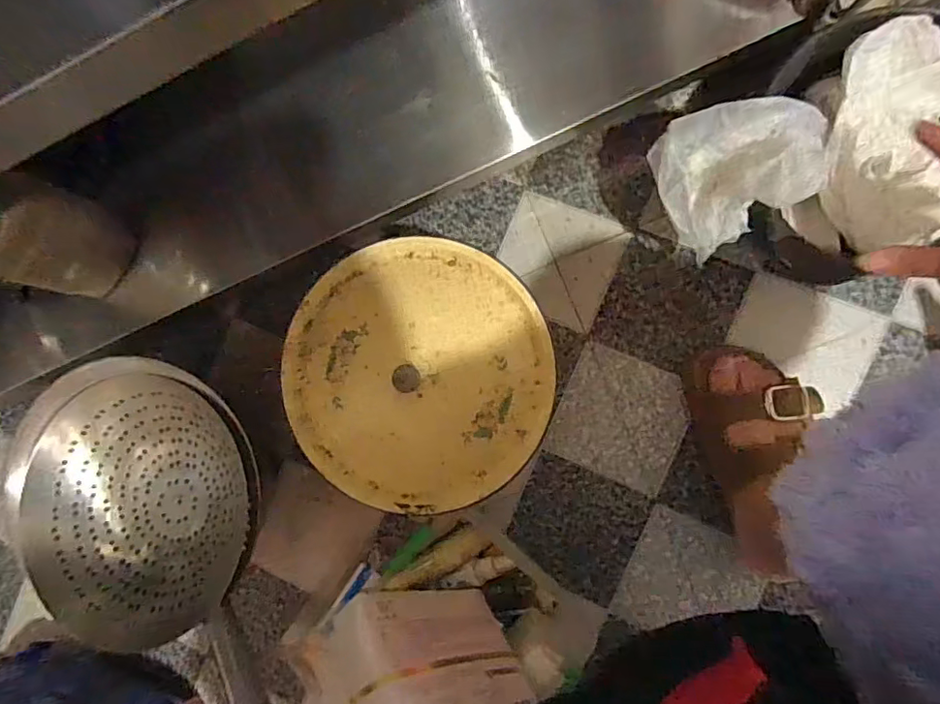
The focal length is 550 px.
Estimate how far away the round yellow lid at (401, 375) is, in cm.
52.7
